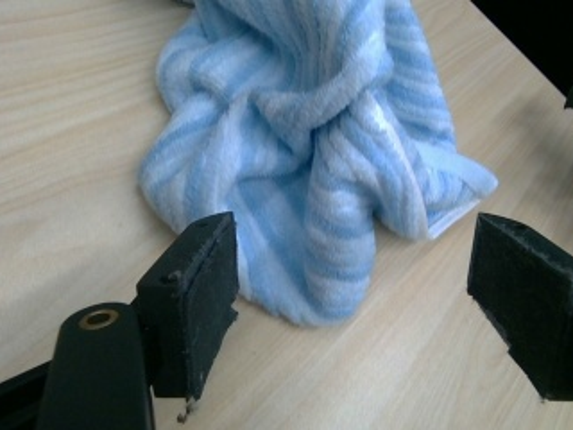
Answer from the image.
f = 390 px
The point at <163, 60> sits 193 millimetres from the camera.
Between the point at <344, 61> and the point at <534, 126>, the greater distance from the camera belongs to the point at <534, 126>.
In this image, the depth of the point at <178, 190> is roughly 154 millimetres.
